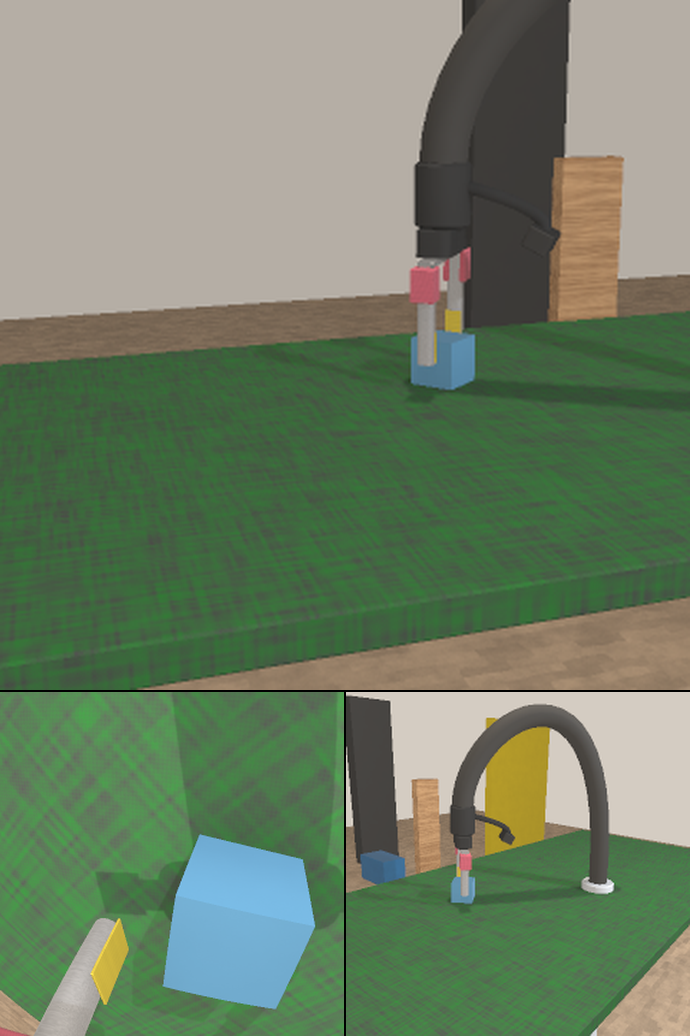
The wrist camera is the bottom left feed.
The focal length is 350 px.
[request] Depth of the cube at x=238, y=923 from the viewer?
Options: 61 mm | 180 mm | 125 mm | 88 mm
[reply] 125 mm
[request] Quick one: depth of the spot at pixel x=268, y=1030?
Options: 235 mm | 489 mm | 1015 mm | 2108 mm
[reply] 235 mm
[request] Which is the more distant of the spot at pixel x=98, y=703 and the spot at pixel x=64, y=789?
Options: the spot at pixel x=64, y=789 | the spot at pixel x=98, y=703
[reply] the spot at pixel x=64, y=789
[request] Please tell me the depth of the spot at pixel x=326, y=1005 as seen from the camera.
Options: 74 mm | 211 mm | 355 mm | 125 mm
[reply] 211 mm
[request] closer one? the spot at pixel x=50, y=830 / the spot at pixel x=226, y=817
Options: the spot at pixel x=226, y=817 | the spot at pixel x=50, y=830
[reply] the spot at pixel x=226, y=817
